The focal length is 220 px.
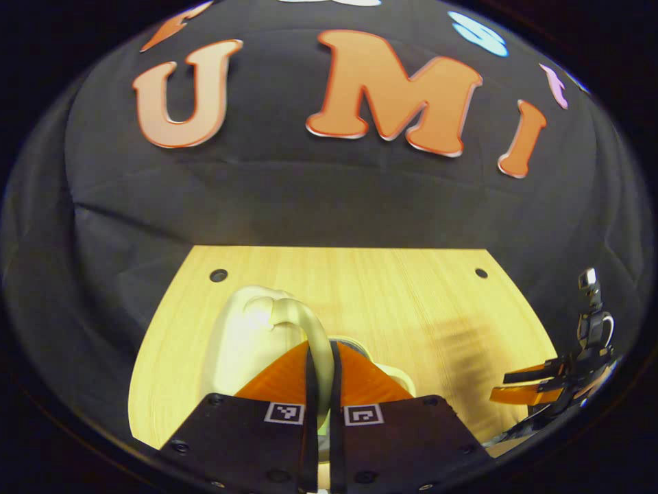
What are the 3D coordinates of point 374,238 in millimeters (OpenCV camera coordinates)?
(141, -30, 667)

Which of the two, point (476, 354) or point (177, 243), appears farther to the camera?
point (177, 243)

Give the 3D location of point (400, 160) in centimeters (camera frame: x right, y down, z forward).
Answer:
(17.0, -23.4, 46.4)

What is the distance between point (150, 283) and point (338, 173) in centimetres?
80.8

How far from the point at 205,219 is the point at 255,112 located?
1.214ft

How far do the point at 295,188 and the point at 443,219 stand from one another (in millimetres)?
451

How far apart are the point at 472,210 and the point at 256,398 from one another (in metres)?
0.74

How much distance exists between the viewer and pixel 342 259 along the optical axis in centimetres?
70.4

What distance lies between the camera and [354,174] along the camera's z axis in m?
0.49

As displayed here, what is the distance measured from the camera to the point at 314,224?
0.61 m

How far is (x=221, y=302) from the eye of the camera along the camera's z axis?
0.52 metres

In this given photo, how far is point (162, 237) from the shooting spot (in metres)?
0.59

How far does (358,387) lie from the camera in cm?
8.5

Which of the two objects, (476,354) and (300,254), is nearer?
(476,354)

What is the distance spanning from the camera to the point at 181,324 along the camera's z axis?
0.44m

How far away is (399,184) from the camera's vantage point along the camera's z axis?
0.51m

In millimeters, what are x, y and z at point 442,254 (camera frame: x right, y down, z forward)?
(422, 31, 740)

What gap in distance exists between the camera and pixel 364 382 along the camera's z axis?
0.09 m

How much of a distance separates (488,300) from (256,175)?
78.8 centimetres

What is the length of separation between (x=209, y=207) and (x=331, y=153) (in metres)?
0.37

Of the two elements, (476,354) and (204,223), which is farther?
(204,223)
